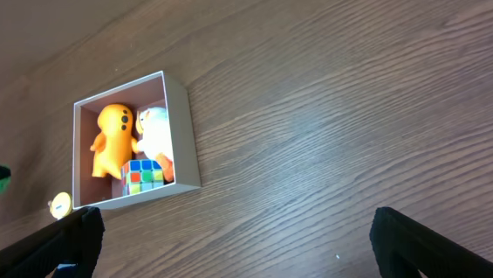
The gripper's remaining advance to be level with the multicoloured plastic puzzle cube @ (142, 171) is 12.5 in.
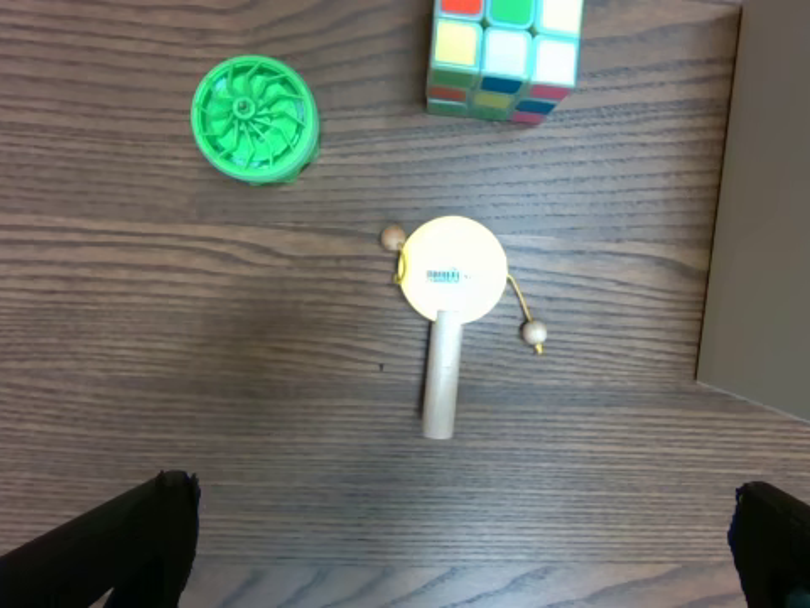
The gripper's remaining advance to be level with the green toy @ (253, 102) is 6.6 in.
